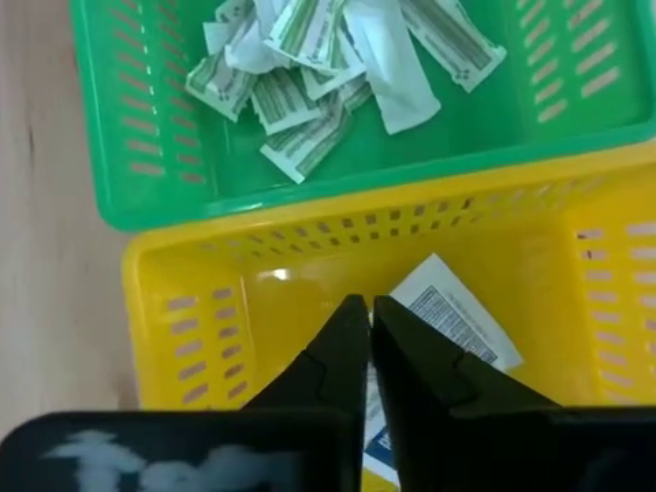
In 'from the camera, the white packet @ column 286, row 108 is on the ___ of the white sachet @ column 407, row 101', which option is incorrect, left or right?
Right.
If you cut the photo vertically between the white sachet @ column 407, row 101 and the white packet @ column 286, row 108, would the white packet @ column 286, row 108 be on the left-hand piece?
Yes.
